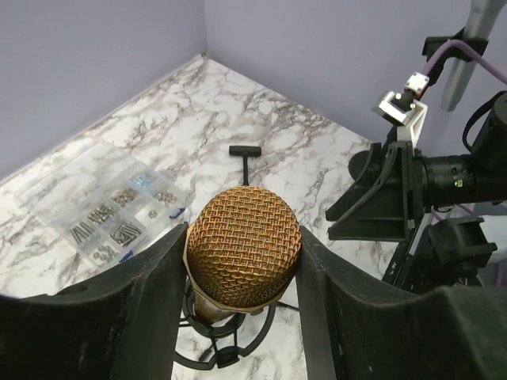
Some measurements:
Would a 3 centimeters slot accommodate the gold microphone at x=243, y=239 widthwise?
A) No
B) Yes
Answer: A)
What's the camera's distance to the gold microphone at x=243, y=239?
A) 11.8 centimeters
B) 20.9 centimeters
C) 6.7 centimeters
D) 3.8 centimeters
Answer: A)
